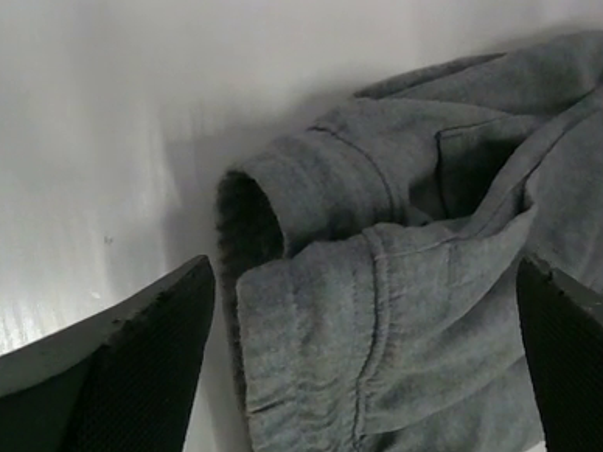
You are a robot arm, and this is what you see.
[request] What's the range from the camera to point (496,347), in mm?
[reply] 266 millimeters
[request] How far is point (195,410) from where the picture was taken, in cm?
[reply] 23.8 centimeters
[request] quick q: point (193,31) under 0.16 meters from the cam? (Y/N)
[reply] N
